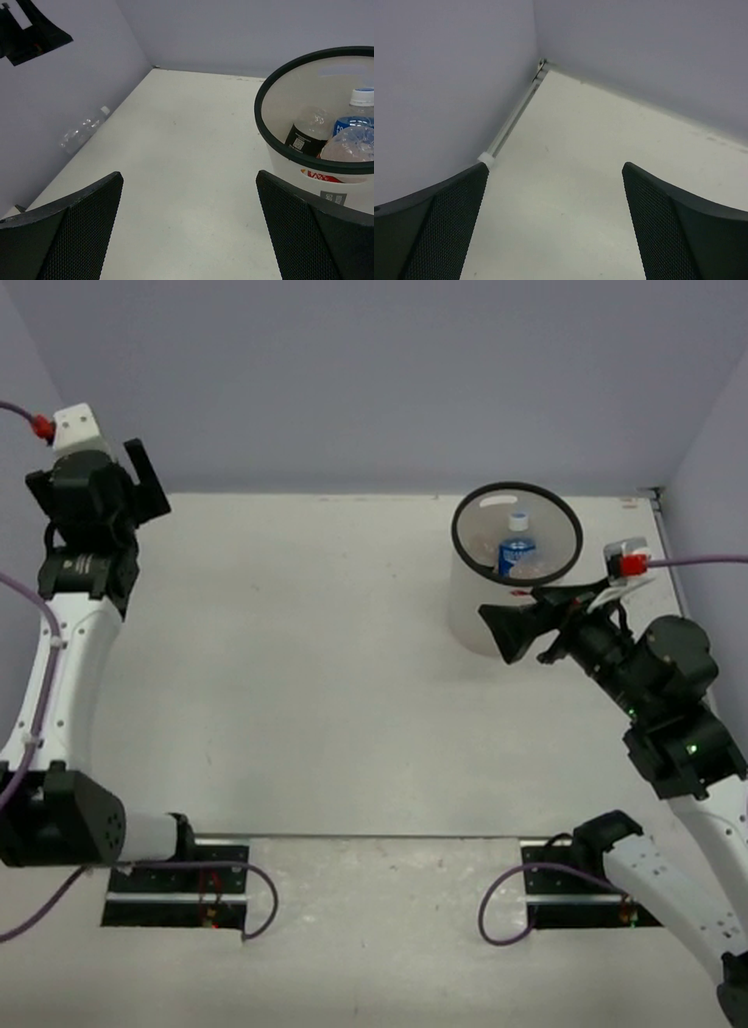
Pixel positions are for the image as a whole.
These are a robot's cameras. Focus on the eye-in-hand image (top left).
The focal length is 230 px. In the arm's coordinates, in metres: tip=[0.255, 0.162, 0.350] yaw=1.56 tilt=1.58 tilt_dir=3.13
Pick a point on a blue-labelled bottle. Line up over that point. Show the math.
Blue-labelled bottle: pixel (354, 120)
Going straight down, the gripper lands at: (262, 272)
Gap right in the image ~ 0.182 m
Gap up in the image ~ 0.155 m
Image right, in the arm's axes = (cos(yaw), sin(yaw)) = (cos(1.56), sin(1.56)) = (0.011, 1.000)
Image up, in the arm's axes = (-sin(yaw), cos(yaw)) = (-1.000, 0.011)
Move = gap right * image right + gap up * image up = 0.182 * (0.011, 1.000) + 0.155 * (-1.000, 0.011) = (-0.153, 0.184) m
Target = tip + move = (0.255, 0.162) + (-0.153, 0.184) = (0.102, 0.346) m
Length of the move = sqrt((-0.153)**2 + 0.184**2) = 0.239 m
Lined up before moving (within 0.02 m)? 0.239 >= 0.02, so no
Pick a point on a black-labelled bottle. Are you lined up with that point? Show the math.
Black-labelled bottle: pixel (303, 139)
Going straight down, the gripper lands at: (262, 272)
Gap right in the image ~ 0.114 m
Gap up in the image ~ 0.157 m
Image right, in the arm's axes = (cos(yaw), sin(yaw)) = (cos(1.56), sin(1.56)) = (0.011, 1.000)
Image up, in the arm's axes = (-sin(yaw), cos(yaw)) = (-1.000, 0.011)
Move = gap right * image right + gap up * image up = 0.114 * (0.011, 1.000) + 0.157 * (-1.000, 0.011) = (-0.156, 0.116) m
Target = tip + move = (0.255, 0.162) + (-0.156, 0.116) = (0.099, 0.278) m
Length of the move = sqrt((-0.156)**2 + 0.116**2) = 0.194 m
Lined up (within 0.02 m)? 0.194 >= 0.02, so no
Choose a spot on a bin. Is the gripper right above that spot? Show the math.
Bin: pixel (279, 113)
Going straight down, the gripper lands at: (262, 272)
Gap right in the image ~ 0.087 m
Gap up in the image ~ 0.184 m
Image right, in the arm's axes = (cos(yaw), sin(yaw)) = (cos(1.56), sin(1.56)) = (0.011, 1.000)
Image up, in the arm's axes = (-sin(yaw), cos(yaw)) = (-1.000, 0.011)
Move = gap right * image right + gap up * image up = 0.087 * (0.011, 1.000) + 0.184 * (-1.000, 0.011) = (-0.183, 0.089) m
Target = tip + move = (0.255, 0.162) + (-0.183, 0.089) = (0.072, 0.251) m
Length of the move = sqrt((-0.183)**2 + 0.089**2) = 0.203 m
Lined up (within 0.02 m)? 0.203 >= 0.02, so no
